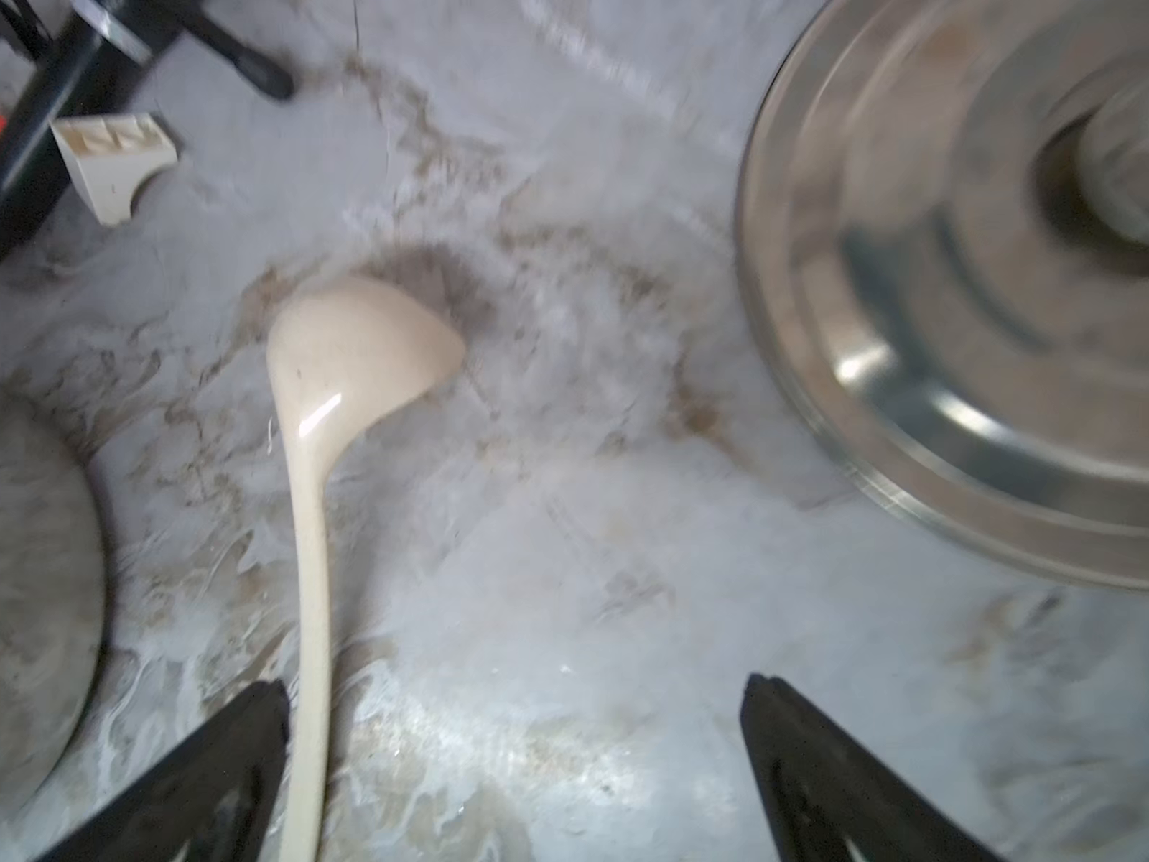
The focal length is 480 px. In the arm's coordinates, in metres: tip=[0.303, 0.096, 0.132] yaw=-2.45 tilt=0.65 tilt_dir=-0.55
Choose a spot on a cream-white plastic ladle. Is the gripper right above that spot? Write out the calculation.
Cream-white plastic ladle: at (360, 348)
Spot straight below the gripper: (589, 594)
Error right in the image ≈ -0.083 m
Error up in the image ≈ 0.093 m
Image right, in the arm's axes = (cos(yaw), sin(yaw)) = (cos(-2.45), sin(-2.45)) = (-0.770, -0.638)
Image up, in the arm's axes = (-sin(yaw), cos(yaw)) = (0.638, -0.770)
Move = error right × image right + error up × image up = -0.083 × (-0.770, -0.638) + 0.093 × (0.638, -0.770) = (0.123, -0.019) m
New position = tip + move = (0.303, 0.096) + (0.123, -0.019) = (0.426, 0.077) m
Distance to move = √(0.123² + (-0.019)²) = 0.124 m
Lined up (within 0.02 m)? 0.124 ≥ 0.02, so no
